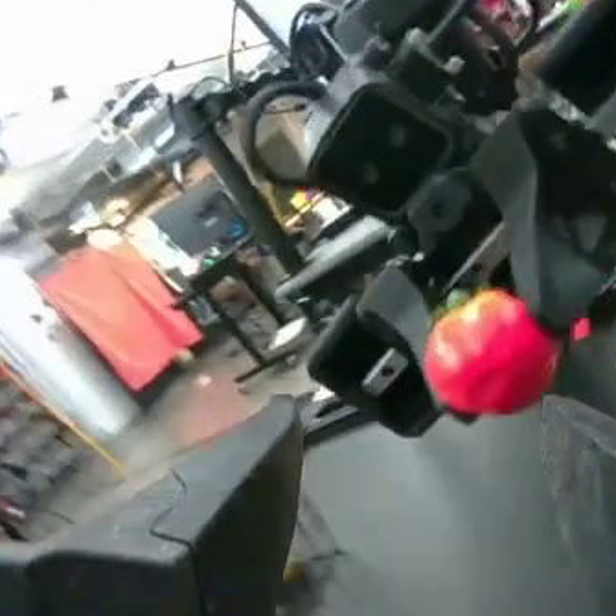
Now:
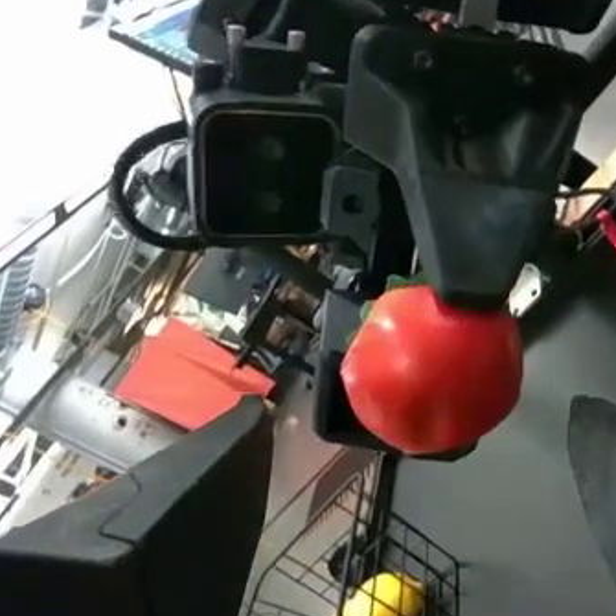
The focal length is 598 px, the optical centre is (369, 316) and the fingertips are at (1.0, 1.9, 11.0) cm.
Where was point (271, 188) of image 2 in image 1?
[375, 163]
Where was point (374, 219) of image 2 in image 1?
[446, 229]
